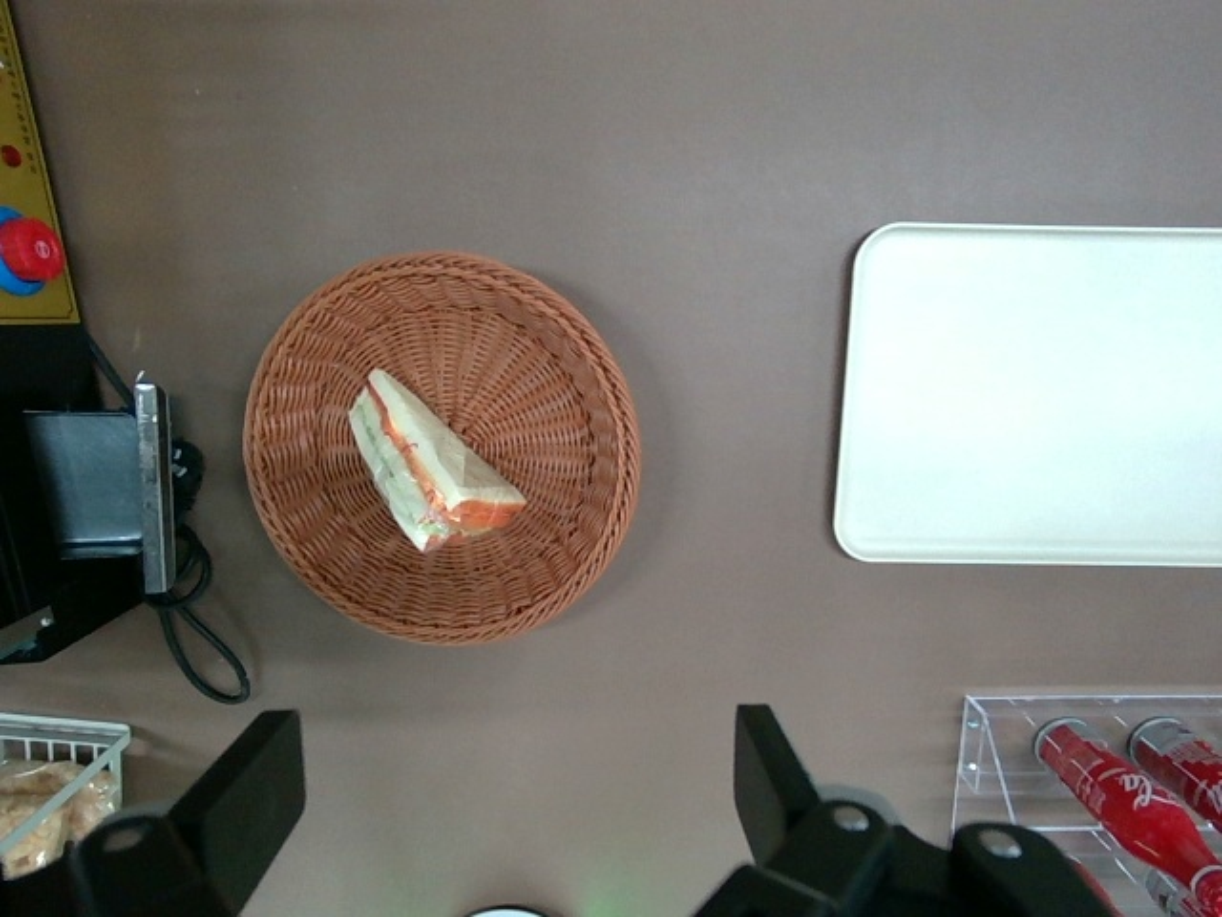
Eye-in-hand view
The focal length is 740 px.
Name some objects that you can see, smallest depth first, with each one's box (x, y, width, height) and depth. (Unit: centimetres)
- packaged bread: [349, 369, 176, 183], 48.1 cm
- red coca-cola bottle: [1035, 718, 187, 199], 52.8 cm
- brown wicker basket: [244, 252, 396, 392], 56.4 cm
- white tray: [834, 224, 388, 341], 58.1 cm
- red coca-cola bottle: [1128, 716, 94, 115], 62.3 cm
- white plastic basket: [0, 713, 132, 143], 64.1 cm
- clear plastic bin: [953, 695, 269, 222], 65.3 cm

